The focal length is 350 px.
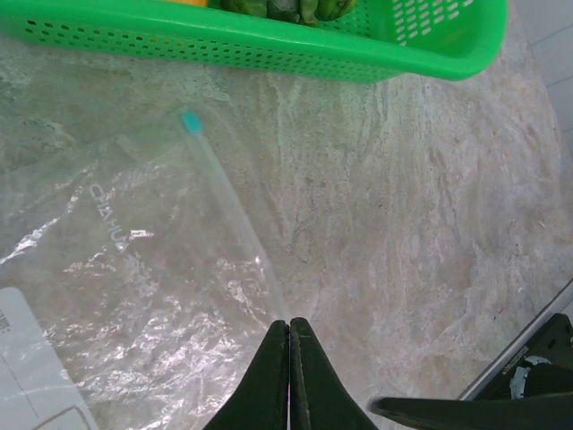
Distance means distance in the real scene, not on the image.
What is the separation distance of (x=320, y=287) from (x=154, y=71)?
202 mm

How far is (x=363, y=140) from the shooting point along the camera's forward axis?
31.3 centimetres

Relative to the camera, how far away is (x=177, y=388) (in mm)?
232

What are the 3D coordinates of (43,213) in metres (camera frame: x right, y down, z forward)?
(-0.146, -0.002, 0.210)

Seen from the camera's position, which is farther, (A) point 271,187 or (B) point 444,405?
(A) point 271,187

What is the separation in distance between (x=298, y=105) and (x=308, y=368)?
0.253m

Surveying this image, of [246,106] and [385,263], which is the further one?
[385,263]

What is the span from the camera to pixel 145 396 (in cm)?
22.3

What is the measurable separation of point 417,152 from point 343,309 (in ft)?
0.549

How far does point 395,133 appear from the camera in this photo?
0.330 m

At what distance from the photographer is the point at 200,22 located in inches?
6.31

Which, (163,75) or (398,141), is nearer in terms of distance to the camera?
(163,75)

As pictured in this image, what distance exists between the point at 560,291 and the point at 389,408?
17.20 inches

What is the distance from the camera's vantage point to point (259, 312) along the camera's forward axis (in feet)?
0.852

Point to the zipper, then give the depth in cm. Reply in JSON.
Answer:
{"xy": [230, 214], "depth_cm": 25.8}

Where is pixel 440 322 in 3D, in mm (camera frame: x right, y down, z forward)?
(147, 100, 332)

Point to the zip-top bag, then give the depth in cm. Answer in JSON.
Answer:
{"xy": [135, 296], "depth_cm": 22.6}

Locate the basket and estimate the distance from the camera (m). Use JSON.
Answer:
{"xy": [269, 40], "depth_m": 0.176}

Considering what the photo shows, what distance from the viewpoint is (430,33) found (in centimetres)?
29.3

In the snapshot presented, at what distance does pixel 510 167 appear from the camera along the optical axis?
0.397m

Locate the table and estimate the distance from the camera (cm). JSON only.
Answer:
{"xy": [421, 206], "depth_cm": 33.5}
